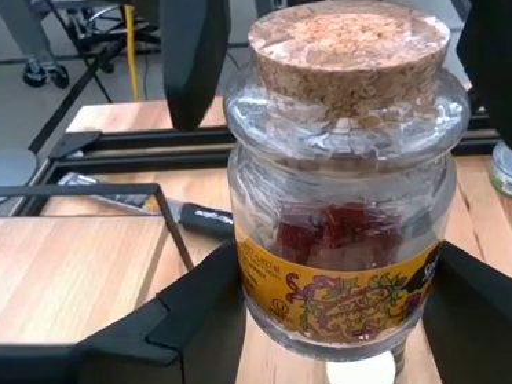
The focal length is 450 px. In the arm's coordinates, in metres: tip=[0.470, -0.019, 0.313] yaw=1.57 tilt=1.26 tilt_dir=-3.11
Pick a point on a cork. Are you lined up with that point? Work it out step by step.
Cork: pixel (348, 58)
Where the gripper would land if it went straight down: (336, 260)
Offset right in the picture ≈ 0.003 m
Offset up in the picture ≈ -0.017 m, after correcting for the viewing angle (in raw pixels, the point is above the landing spot)
Picture right, in the arm's axes = (cos(yaw), sin(yaw)) = (cos(1.57), sin(1.57)) = (0.001, 1.000)
Picture up, in the arm's axes = (-sin(yaw), cos(yaw)) = (-1.000, 0.001)
Move = offset right * picture right + offset up * picture up = 0.003 * (0.001, 1.000) + (-0.017) * (-1.000, 0.001) = (0.017, 0.003) m
New position = tip + move = (0.470, -0.019) + (0.017, 0.003) = (0.487, -0.016) m
Length of the move = sqrt(0.017^2 + 0.003^2) = 0.017 m
Lined up (within 0.02 m)? 0.017 < 0.02, so yes
